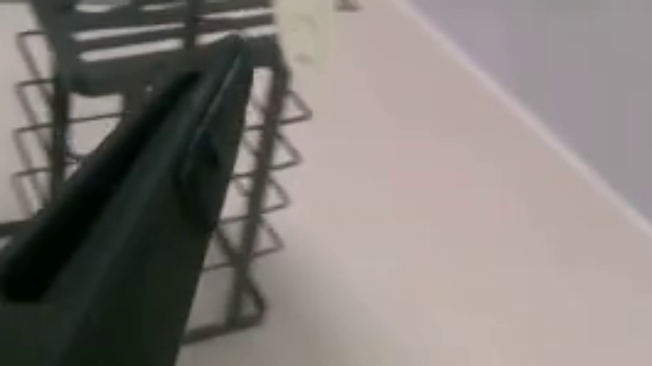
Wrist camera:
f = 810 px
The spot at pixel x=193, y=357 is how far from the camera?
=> Around 19.3 inches.
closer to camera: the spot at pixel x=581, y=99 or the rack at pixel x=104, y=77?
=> The rack at pixel x=104, y=77 is closest.
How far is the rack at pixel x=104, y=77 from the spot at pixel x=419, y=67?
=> That's roughly 16.7 inches.
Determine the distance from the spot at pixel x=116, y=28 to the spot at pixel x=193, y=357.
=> Approximately 8.1 inches.
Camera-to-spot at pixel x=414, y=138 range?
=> That's 26.4 inches.
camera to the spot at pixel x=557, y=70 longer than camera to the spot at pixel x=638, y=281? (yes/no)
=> Yes.
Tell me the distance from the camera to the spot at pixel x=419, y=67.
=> About 29.6 inches from the camera.
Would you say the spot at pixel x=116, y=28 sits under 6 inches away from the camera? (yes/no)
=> No.
